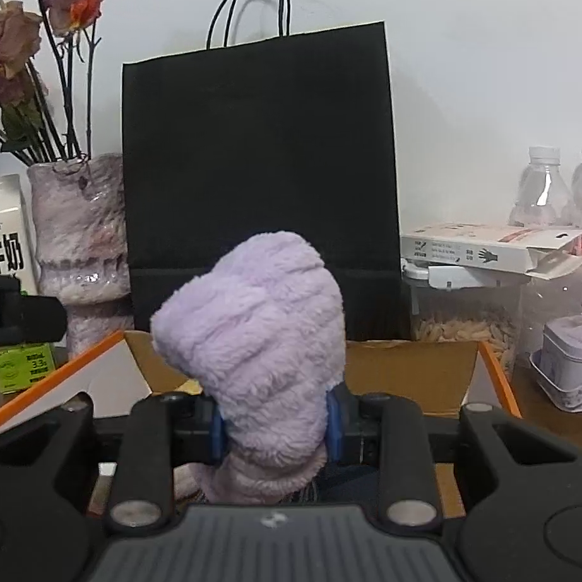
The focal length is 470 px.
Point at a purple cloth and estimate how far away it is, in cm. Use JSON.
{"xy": [255, 329], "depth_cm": 10.7}
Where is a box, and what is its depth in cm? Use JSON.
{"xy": [535, 252], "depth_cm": 31.4}
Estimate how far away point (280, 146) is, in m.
0.38
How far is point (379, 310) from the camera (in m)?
0.38
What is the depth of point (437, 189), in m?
0.46
